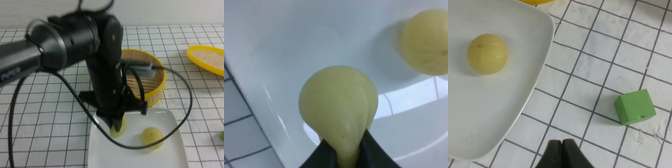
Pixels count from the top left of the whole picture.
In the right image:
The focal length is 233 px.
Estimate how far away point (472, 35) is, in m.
0.354
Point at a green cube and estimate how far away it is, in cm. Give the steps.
Location: (635, 106)
Endpoints: (616, 112), (652, 102)
Span in pixels = sqrt((652 - 616)^2 + (112 - 102)^2) = 37 px
True span ≈ 4.5 cm
Depth = focal length * true span / span in pixels = 233 * 4.5 / 37 = 28.3 cm
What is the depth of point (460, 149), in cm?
30.0
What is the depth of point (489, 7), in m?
0.363
